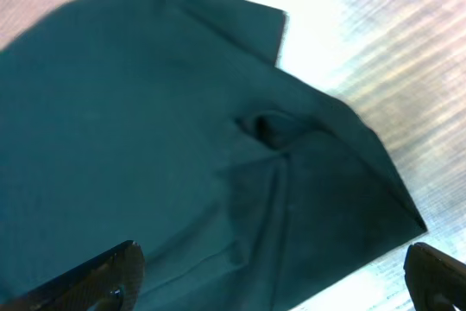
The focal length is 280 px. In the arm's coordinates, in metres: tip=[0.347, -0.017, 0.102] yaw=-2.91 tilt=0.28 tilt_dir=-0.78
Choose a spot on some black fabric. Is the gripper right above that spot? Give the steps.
Black fabric: at (177, 150)
Going straight down, the gripper lands at: (297, 174)
Gap right in the picture ≈ -0.091 m
Gap up in the picture ≈ 0.014 m
Picture right, in the arm's axes = (cos(yaw), sin(yaw)) = (cos(-2.91), sin(-2.91)) = (-0.973, -0.230)
Picture up, in the arm's axes = (-sin(yaw), cos(yaw)) = (0.230, -0.973)
Move = gap right × picture right + gap up × picture up = -0.091 × (-0.973, -0.230) + 0.014 × (0.230, -0.973) = (0.092, 0.007) m
New position = tip + move = (0.347, -0.017) + (0.092, 0.007) = (0.439, -0.010) m
Distance to move = √(0.092² + 0.007²) = 0.092 m
Lined up (within 0.02 m)? 0.092 ≥ 0.02, so no
